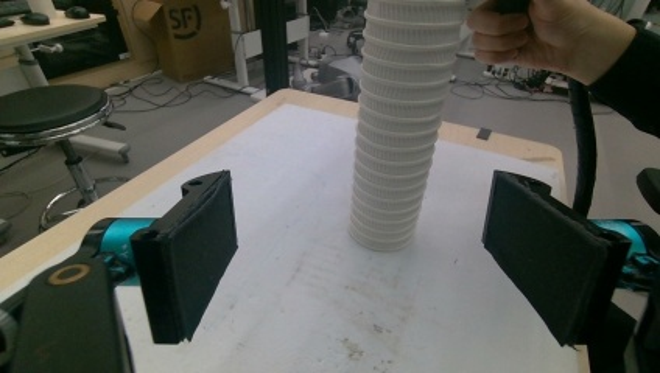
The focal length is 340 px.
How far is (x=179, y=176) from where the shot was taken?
48.8 cm

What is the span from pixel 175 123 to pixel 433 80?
76.98 inches

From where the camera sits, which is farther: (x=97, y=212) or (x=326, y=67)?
(x=326, y=67)

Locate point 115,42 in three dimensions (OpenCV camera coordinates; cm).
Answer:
(-150.2, -100.9, 234.7)

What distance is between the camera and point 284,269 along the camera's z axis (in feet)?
1.174

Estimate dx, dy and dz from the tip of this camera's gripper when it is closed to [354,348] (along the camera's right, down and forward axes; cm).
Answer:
(1.1, 13.3, 17.8)

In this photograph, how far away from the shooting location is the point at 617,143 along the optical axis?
1.939 meters

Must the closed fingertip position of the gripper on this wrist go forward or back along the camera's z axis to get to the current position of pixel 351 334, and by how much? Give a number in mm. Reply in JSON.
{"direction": "forward", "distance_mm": 188}

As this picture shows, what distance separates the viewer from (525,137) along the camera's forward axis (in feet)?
6.398

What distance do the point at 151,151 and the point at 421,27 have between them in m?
1.745

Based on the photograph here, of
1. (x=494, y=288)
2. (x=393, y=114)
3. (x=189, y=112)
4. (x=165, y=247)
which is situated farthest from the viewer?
(x=189, y=112)

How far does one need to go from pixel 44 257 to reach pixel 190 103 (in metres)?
1.979

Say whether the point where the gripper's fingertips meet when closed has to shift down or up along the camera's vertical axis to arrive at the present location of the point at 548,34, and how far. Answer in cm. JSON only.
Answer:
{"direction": "up", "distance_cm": 14.5}

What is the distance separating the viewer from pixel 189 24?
7.503ft

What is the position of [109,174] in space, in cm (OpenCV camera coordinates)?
(-100.4, -5.3, 152.7)

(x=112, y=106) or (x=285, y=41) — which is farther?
(x=285, y=41)

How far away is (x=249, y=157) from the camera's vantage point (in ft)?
1.744

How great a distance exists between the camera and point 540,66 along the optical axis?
13.33 inches

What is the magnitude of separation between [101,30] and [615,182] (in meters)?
3.168

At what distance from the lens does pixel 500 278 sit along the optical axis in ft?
1.158

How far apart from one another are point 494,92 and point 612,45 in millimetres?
2435

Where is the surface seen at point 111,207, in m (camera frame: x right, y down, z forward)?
(-0.286, 0.028, 0.438)

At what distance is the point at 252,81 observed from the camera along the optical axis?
2.411m

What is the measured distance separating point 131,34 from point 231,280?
2666 mm

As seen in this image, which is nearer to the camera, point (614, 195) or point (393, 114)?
point (393, 114)

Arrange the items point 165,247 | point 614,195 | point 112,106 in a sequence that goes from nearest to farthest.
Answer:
point 165,247 → point 112,106 → point 614,195

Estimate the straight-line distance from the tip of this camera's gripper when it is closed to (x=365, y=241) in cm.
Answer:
27.3
